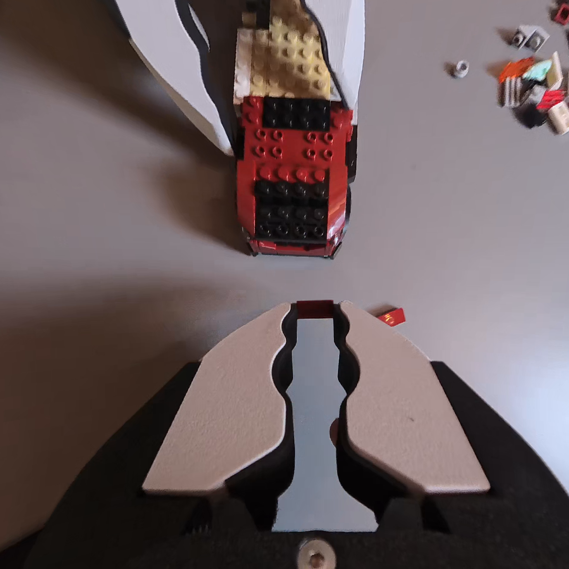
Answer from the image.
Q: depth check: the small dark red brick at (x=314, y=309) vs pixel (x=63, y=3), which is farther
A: Pixel (x=63, y=3).
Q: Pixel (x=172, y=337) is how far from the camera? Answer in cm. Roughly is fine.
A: ~18 cm.
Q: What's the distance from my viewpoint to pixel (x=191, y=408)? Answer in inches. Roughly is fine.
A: ~3 in.
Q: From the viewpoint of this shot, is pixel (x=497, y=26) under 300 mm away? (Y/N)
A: Y.
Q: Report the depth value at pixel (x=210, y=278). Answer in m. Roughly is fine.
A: ~0.19 m.
